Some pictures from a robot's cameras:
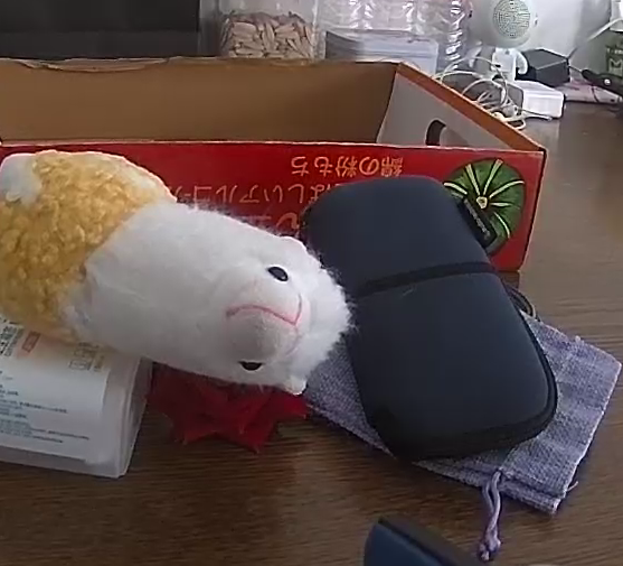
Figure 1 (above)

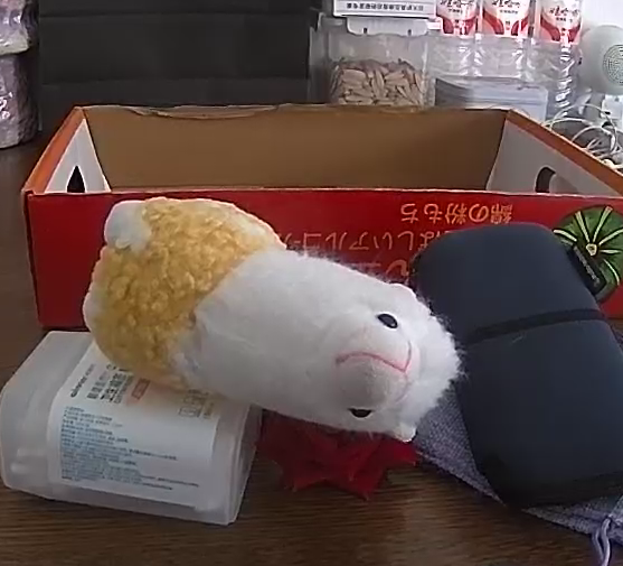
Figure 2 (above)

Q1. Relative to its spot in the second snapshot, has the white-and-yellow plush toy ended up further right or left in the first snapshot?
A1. left

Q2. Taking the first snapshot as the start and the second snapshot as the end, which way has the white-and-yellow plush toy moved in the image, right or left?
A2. right

